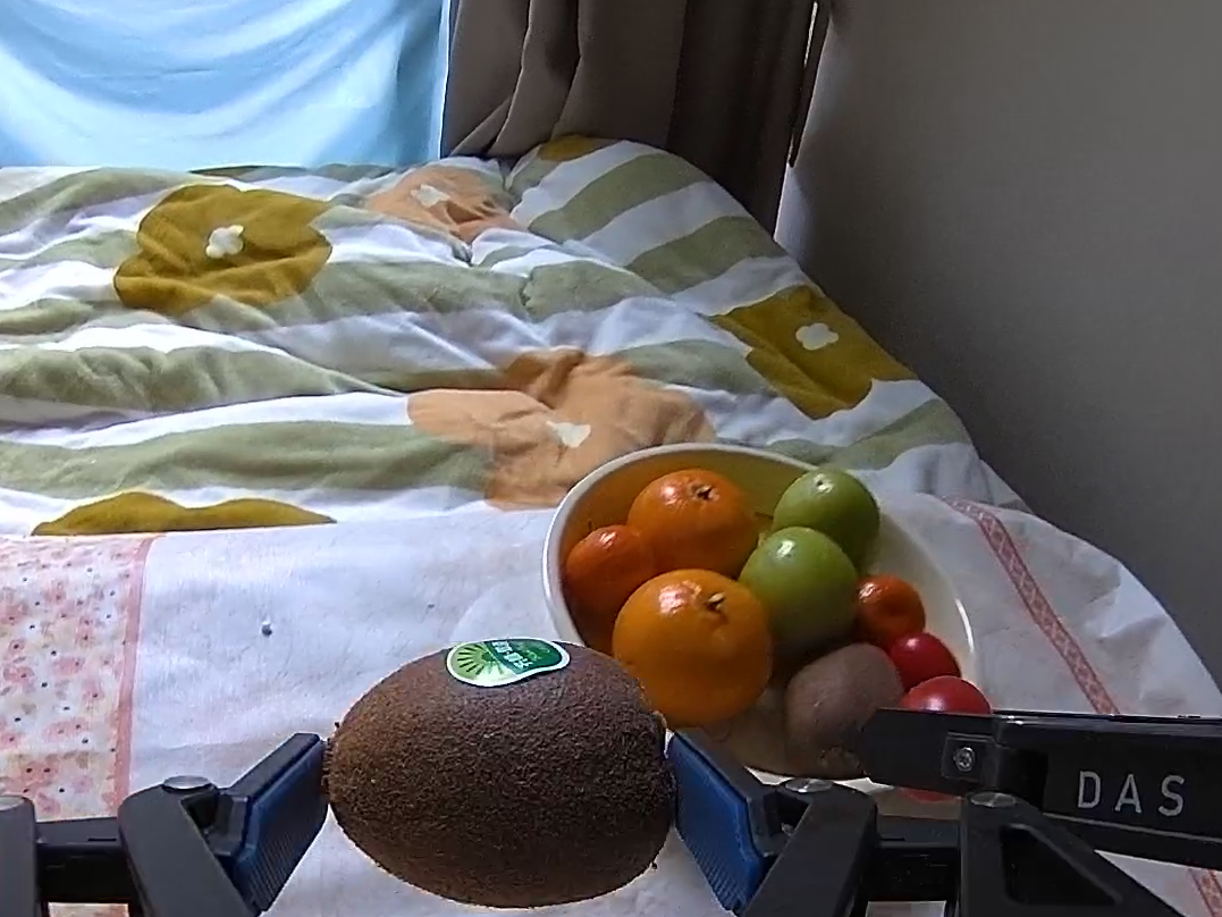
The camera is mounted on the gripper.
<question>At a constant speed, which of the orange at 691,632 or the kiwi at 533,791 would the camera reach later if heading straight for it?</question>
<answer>The orange</answer>
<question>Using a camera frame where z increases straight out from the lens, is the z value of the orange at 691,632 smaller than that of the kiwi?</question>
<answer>No</answer>
